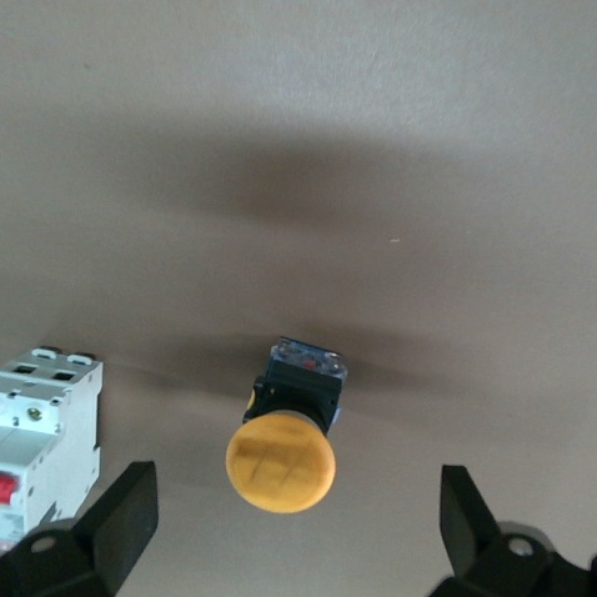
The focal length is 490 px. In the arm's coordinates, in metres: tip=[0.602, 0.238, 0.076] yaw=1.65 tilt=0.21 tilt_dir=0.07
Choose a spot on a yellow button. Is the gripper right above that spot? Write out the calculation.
Yellow button: pixel (282, 465)
Where the gripper would land: (303, 472)
Offset right in the picture ≈ -0.007 m
Offset up in the picture ≈ 0.003 m
Picture right, in the arm's axes = (cos(yaw), sin(yaw)) = (cos(1.65), sin(1.65)) = (-0.079, 0.997)
Picture up, in the arm's axes = (-sin(yaw), cos(yaw)) = (-0.997, -0.079)
Move = offset right × picture right + offset up × picture up = -0.007 × (-0.079, 0.997) + 0.003 × (-0.997, -0.079) = (-0.002, -0.007) m
New position = tip + move = (0.602, 0.238) + (-0.002, -0.007) = (0.600, 0.231) m
Distance to move = √((-0.002)² + (-0.007)²) = 0.007 m
Lined up (within 0.02 m)? 0.007 < 0.02, so yes
